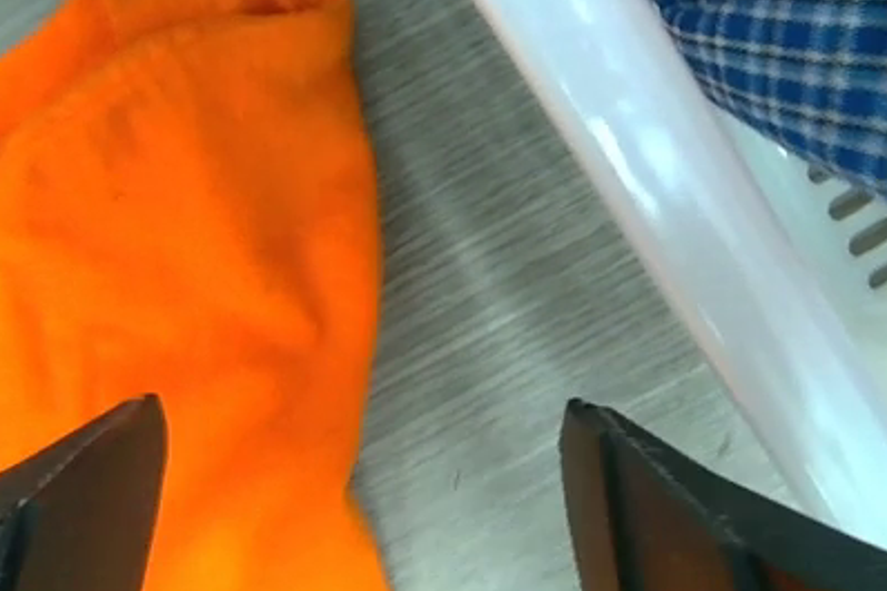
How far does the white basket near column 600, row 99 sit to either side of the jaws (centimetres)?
Right 2.4 centimeters

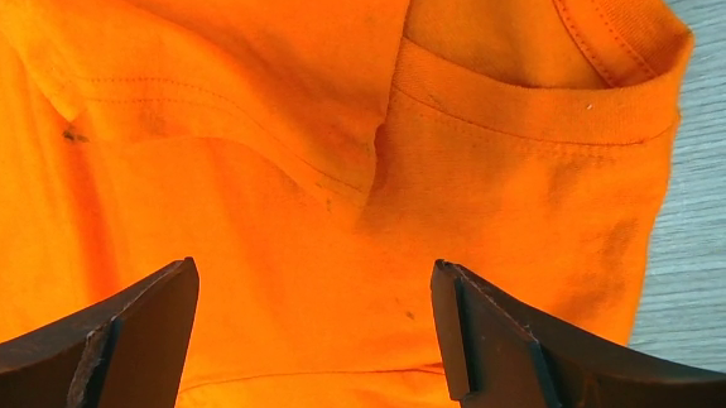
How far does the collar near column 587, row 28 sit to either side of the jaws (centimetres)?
Right 8.1 centimeters

